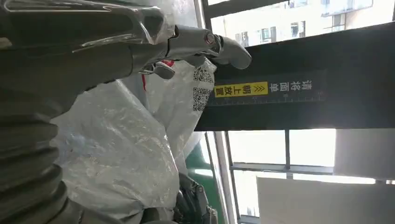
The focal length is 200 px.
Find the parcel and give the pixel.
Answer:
(117,145)

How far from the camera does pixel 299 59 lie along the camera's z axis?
30.6 cm

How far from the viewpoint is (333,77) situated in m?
0.297
